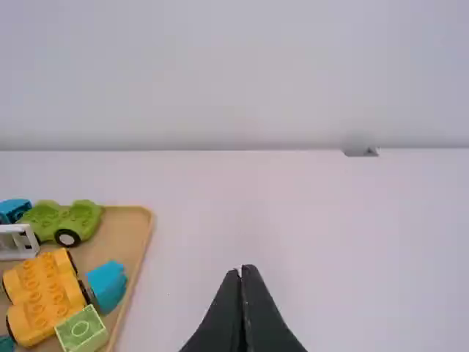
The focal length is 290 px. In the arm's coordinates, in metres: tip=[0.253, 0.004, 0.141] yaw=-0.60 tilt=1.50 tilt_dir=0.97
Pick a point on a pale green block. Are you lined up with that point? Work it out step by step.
Pale green block: pixel (81, 329)
Going straight down, the gripper lands: below the image
Offset right in the image ≈ -0.138 m
Offset up in the image ≈ 0.080 m
Image right, in the arm's axes = (cos(yaw), sin(yaw)) = (cos(-0.60), sin(-0.60)) = (0.825, -0.565)
Image up, in the arm's axes = (-sin(yaw), cos(yaw)) = (0.565, 0.825)
Move = offset right × image right + offset up × image up = -0.138 × (0.825, -0.565) + 0.080 × (0.565, 0.825) = (-0.069, 0.144) m
Target = tip + move = (0.253, 0.004) + (-0.069, 0.144) = (0.184, 0.148) m
Distance to move = √((-0.069)² + 0.144²) = 0.160 m
Lined up (within 0.02 m)? 0.160 ≥ 0.02, so no
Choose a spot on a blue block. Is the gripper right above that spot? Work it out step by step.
Blue block: pixel (107, 284)
Going straight down, the gripper lands: below the image
Offset right in the image ≈ -0.128 m
Offset up in the image ≈ 0.117 m
Image right, in the arm's axes = (cos(yaw), sin(yaw)) = (cos(-0.60), sin(-0.60)) = (0.825, -0.565)
Image up, in the arm's axes = (-sin(yaw), cos(yaw)) = (0.565, 0.825)
Move = offset right × image right + offset up × image up = -0.128 × (0.825, -0.565) + 0.117 × (0.565, 0.825) = (-0.039, 0.169) m
Target = tip + move = (0.253, 0.004) + (-0.039, 0.169) = (0.214, 0.173) m
Distance to move = √((-0.039)² + 0.169²) = 0.173 m
Lined up (within 0.02 m)? 0.173 ≥ 0.02, so no
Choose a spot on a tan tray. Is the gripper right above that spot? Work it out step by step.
Tan tray: pixel (111, 229)
Going straight down, the gripper lands: below the image
Offset right in the image ≈ -0.171 m
Offset up in the image ≈ 0.223 m
Image right, in the arm's axes = (cos(yaw), sin(yaw)) = (cos(-0.60), sin(-0.60)) = (0.825, -0.565)
Image up, in the arm's axes = (-sin(yaw), cos(yaw)) = (0.565, 0.825)
Move = offset right × image right + offset up × image up = -0.171 × (0.825, -0.565) + 0.223 × (0.565, 0.825) = (-0.015, 0.281) m
Target = tip + move = (0.253, 0.004) + (-0.015, 0.281) = (0.238, 0.285) m
Distance to move = √((-0.015)² + 0.281²) = 0.281 m
Lined up (within 0.02 m)? 0.281 ≥ 0.02, so no
